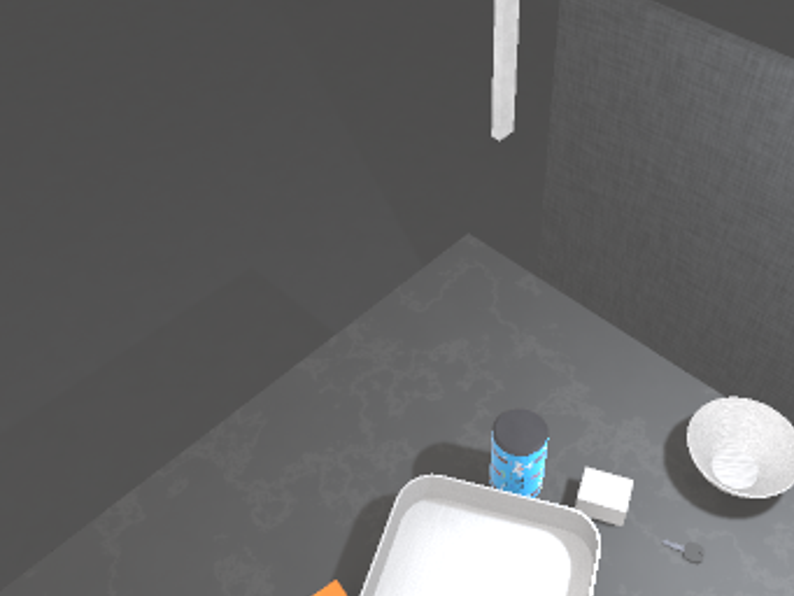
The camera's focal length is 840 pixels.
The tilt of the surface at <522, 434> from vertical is 90 deg.
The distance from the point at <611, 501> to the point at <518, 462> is 13 centimetres.
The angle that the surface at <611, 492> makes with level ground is 1 deg.
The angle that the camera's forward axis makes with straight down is 42 deg.
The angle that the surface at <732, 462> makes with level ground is 1 deg.
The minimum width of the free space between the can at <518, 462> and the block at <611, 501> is 5 centimetres.
